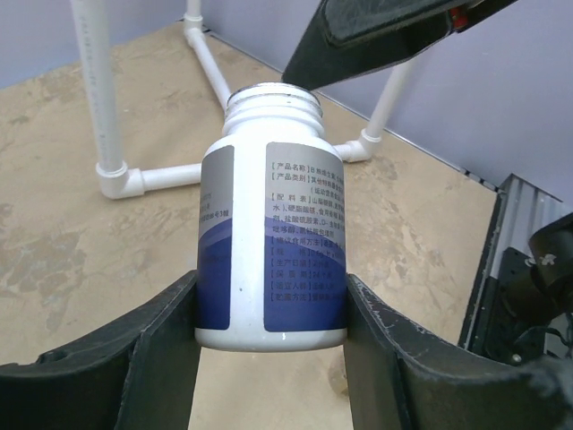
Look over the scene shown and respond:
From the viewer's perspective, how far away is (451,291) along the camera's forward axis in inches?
19.88

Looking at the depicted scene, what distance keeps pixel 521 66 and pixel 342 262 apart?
0.64 m

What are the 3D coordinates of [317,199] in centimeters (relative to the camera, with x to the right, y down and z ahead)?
(0.9, -0.5, 11.8)

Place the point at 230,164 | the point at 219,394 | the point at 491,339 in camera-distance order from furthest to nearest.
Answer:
1. the point at 491,339
2. the point at 219,394
3. the point at 230,164

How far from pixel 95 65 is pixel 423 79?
0.55 metres

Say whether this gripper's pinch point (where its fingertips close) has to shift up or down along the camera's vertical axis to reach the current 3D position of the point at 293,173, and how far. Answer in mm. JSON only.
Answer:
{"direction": "up", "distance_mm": 38}

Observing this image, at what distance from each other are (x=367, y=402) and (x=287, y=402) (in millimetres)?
305

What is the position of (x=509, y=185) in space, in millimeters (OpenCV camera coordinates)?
(402, -52, 684)

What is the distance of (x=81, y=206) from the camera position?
0.46 metres

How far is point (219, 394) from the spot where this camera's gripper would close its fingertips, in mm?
266

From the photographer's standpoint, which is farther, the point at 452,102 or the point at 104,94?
the point at 452,102

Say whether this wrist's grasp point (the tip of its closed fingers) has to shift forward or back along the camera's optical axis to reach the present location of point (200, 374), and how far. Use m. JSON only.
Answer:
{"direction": "forward", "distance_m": 0.224}

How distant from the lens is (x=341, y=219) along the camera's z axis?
127 mm

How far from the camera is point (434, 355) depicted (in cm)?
7.4

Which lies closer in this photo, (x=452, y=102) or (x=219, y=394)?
(x=219, y=394)

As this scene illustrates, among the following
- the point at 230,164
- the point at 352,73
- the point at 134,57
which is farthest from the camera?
the point at 134,57

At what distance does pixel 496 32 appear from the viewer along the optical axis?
1.920ft

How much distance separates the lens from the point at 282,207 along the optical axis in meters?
0.11

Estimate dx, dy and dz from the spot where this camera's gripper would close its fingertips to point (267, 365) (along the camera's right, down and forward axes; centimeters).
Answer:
(-1.5, 12.7, 24.3)

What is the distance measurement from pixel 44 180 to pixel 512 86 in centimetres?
69.8

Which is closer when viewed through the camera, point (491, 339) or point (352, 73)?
point (352, 73)

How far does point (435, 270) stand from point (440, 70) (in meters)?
0.36

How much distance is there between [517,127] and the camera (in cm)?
64.9

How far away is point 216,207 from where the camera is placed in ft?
0.39

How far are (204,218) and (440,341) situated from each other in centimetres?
7.6

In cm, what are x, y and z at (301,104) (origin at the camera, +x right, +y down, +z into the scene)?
(0.5, -3.7, 12.8)

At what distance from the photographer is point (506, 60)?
23.61 inches
